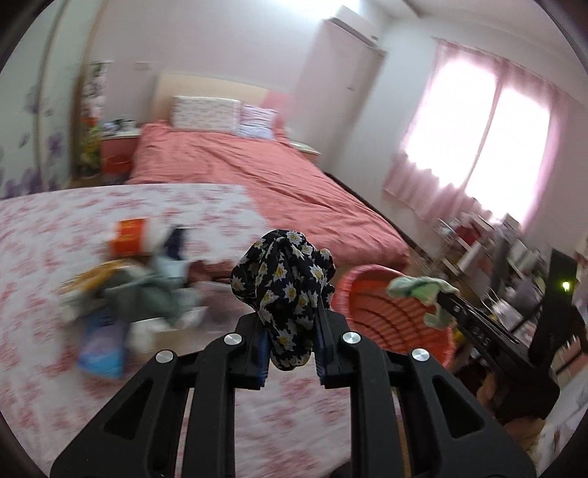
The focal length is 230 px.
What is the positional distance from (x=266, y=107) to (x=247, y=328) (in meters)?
2.599

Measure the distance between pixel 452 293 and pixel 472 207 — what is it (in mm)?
2259

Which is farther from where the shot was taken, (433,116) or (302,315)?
(433,116)

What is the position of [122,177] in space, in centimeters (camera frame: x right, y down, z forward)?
(-146.3, -53.4, 148.5)

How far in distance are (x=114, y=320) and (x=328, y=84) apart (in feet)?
10.345

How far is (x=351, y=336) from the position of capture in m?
0.076

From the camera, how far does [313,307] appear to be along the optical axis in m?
0.094

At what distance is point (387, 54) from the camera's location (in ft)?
7.256

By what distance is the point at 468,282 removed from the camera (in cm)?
146.5

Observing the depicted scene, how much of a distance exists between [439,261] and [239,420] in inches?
85.97

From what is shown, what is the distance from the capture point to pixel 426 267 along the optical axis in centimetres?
205.6

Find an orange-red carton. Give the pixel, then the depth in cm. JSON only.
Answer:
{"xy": [129, 237], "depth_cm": 24.1}

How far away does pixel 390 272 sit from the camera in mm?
460

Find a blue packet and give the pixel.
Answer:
[103,349]

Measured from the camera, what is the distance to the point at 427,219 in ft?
7.038

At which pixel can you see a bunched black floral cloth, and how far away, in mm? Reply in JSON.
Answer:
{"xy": [283, 279], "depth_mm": 99}

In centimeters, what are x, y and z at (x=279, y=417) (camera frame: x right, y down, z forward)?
(-1.4, 17.5, 17.3)

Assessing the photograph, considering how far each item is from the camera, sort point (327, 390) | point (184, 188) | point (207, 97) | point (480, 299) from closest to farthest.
point (327, 390) → point (184, 188) → point (480, 299) → point (207, 97)

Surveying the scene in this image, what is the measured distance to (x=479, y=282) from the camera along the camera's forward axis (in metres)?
1.376

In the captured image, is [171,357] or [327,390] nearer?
[171,357]
